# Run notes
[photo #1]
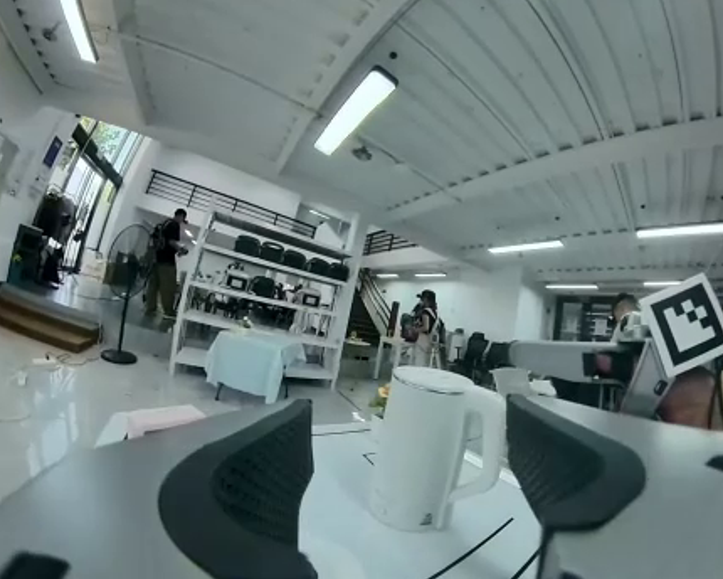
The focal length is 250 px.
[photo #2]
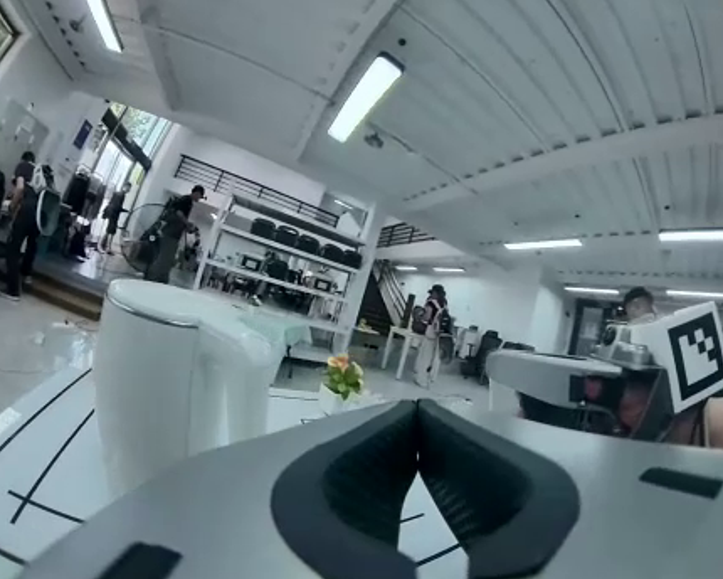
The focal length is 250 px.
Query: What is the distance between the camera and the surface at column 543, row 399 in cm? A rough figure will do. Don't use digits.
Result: fourteen centimetres
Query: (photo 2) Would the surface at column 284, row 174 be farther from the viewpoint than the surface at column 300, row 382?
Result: yep
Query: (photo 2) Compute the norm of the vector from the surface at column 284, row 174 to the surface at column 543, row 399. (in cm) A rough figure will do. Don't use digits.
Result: eight hundred twenty-nine centimetres
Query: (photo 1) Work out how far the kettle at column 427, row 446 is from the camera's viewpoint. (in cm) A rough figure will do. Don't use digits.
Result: thirty centimetres
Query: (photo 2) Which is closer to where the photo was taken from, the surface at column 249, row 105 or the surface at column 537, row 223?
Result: the surface at column 249, row 105
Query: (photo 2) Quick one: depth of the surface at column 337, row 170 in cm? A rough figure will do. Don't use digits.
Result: three hundred sixty centimetres
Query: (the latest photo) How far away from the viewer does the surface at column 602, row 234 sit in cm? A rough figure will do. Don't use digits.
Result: two hundred fifty-six centimetres
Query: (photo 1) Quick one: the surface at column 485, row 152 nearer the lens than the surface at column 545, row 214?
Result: yep
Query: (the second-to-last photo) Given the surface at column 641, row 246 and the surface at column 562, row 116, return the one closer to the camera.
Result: the surface at column 562, row 116
